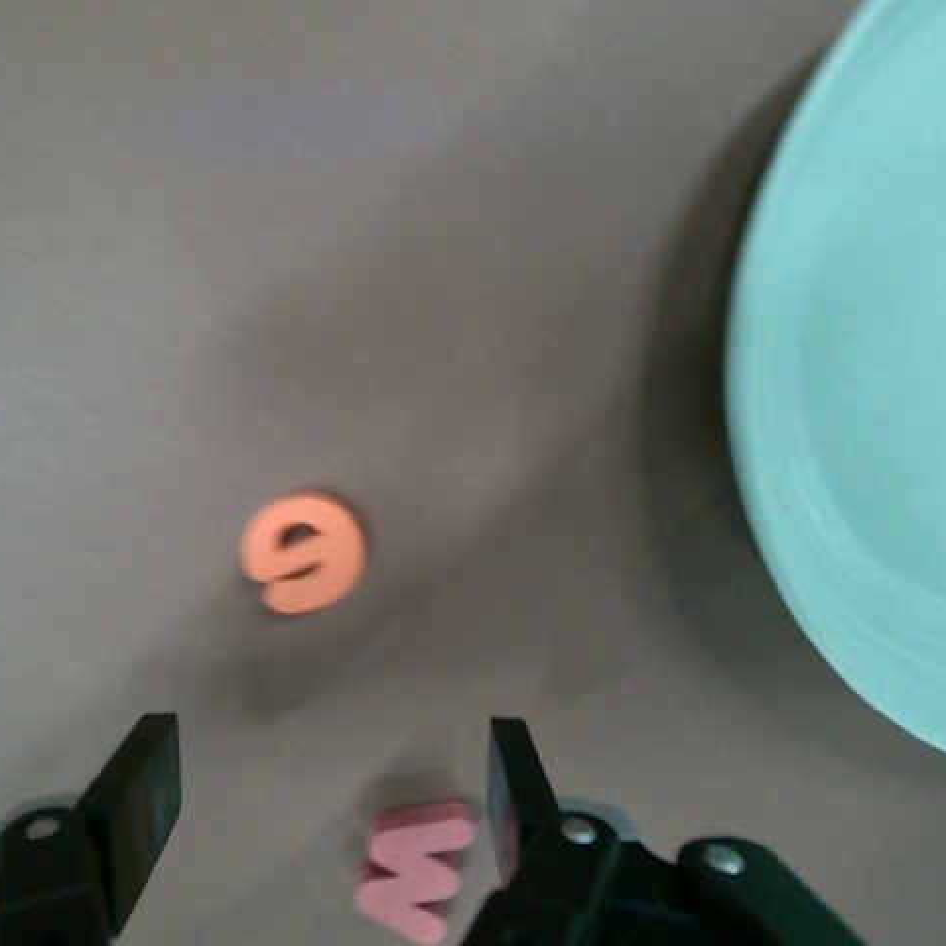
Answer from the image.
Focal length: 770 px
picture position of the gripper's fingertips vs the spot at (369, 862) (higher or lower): higher
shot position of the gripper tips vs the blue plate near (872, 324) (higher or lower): lower
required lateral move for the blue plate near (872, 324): right
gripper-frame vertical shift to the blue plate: up: 9.3 cm
